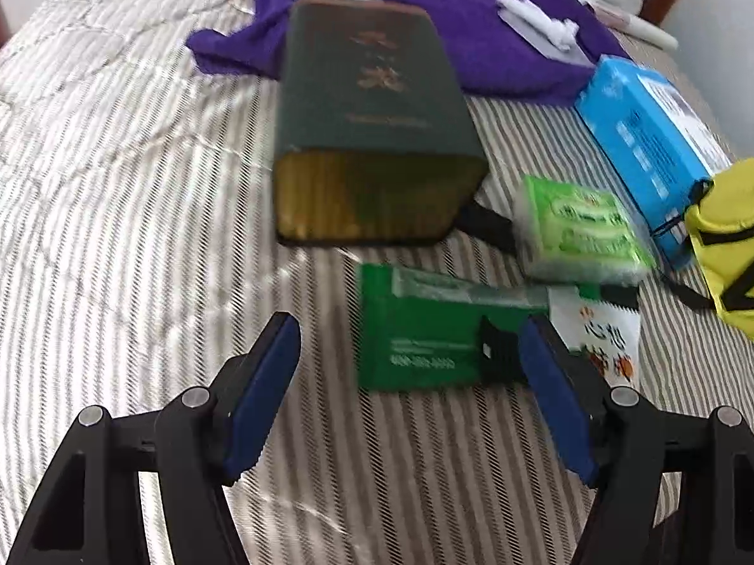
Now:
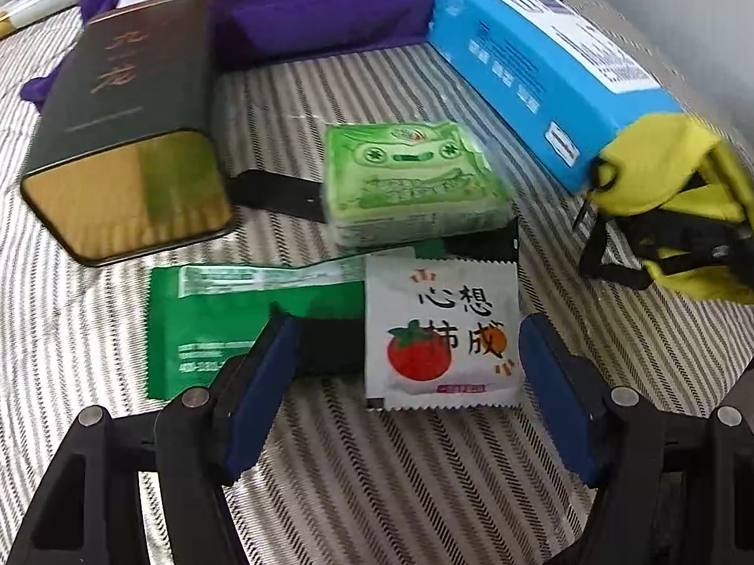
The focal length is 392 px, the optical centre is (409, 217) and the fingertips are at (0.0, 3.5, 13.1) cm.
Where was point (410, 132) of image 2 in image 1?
[588, 196]
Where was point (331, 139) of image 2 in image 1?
[533, 188]
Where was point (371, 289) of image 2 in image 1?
[554, 316]
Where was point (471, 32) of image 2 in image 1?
[622, 115]
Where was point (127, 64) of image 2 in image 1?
[390, 68]
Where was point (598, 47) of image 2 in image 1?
[713, 153]
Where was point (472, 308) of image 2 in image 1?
[615, 342]
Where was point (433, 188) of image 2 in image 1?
[607, 247]
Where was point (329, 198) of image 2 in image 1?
[535, 237]
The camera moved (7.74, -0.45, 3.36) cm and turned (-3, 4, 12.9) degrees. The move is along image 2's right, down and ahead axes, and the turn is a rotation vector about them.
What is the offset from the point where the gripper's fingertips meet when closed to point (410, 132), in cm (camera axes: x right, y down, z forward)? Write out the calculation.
In image 1: (588, 196)
Lens distortion: too large to triangulate
Depth ≈ 17.0 cm
Right of the camera = (x − centre x) × depth / focal length = (410 − 409) × 17.0 / 392 = 0.0 cm
Down from the camera = (y − centre y) × depth / focal length = (132 − 217) × 17.0 / 392 = -3.7 cm
Offset = (right, down, depth) − fingertips = (0.0, -3.7, 17.0) − (0.0, 3.5, 13.1) = (0.0, -7.2, 3.9) cm
If I closed now, would that point be between the fingertips? no
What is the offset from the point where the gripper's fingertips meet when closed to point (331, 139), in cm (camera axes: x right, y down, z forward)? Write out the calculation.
In image 1: (533, 188)
Lens distortion: small
Corrected for the turn = (533, 188) rotated by (3, -4, -12.9) degrees = (493, 144)
Disparity in x = 493 − 331 = 162 px
Pixels from centre = 493 − 409 = 84 px
Depth = (focal length × move right − pixels from centre × move ahead) / disparity = (392 × 7.74 − 84 × 3.36) / 162 = (3034.08 − 282.24) / 162 = 2751.84 / 162 = 17.0 cm
Right of the camera ≈ -3.5 cm
Down from the camera ≈ -3.5 cm
Offset = (right, down, depth) − fingertips = (-3.5, -3.5, 17.0) − (0.0, 3.5, 13.1) = (-3.5, -7.0, 3.9) cm
If I closed now, would that point be between the fingertips? no
